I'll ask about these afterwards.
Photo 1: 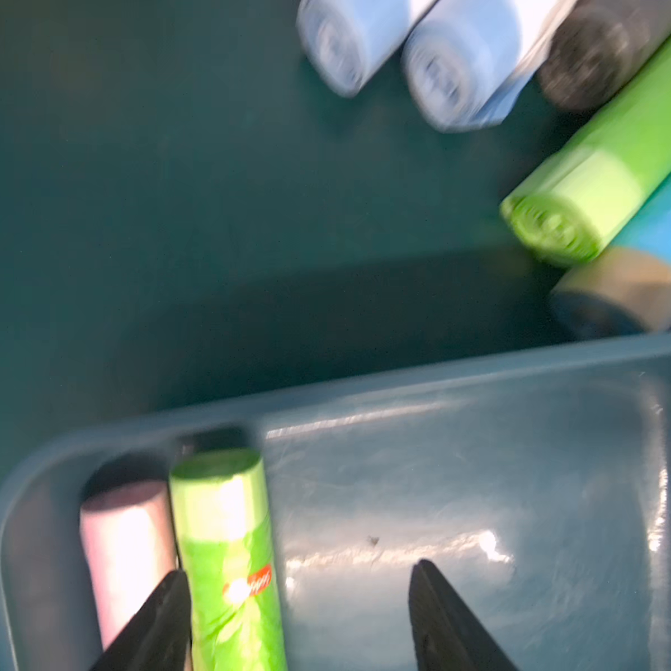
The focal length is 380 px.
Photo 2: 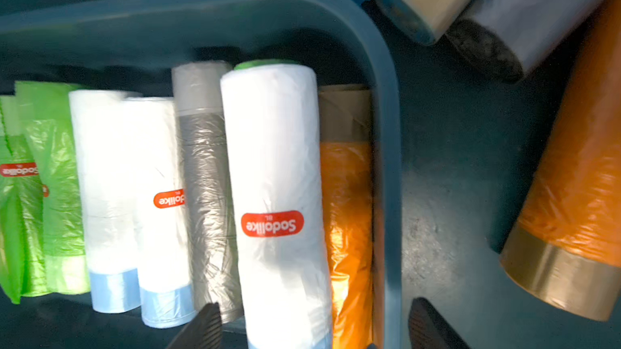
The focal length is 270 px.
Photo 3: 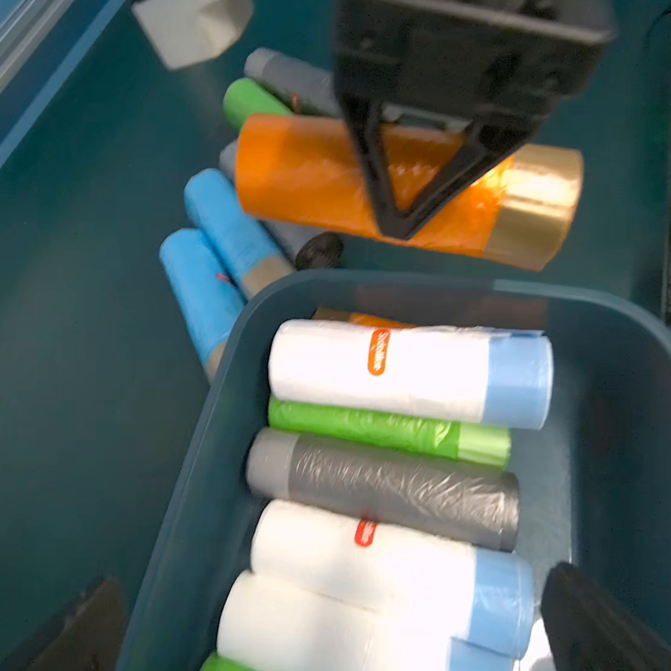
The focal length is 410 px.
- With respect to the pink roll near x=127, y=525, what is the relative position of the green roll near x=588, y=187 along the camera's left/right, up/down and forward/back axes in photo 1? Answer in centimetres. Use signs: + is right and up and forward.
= 21.5, 14.8, -0.8
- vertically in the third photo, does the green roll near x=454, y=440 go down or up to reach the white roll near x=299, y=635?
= down
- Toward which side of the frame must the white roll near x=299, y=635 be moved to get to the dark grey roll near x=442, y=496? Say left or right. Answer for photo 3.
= right
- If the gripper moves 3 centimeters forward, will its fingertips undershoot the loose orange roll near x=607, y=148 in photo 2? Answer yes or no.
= yes
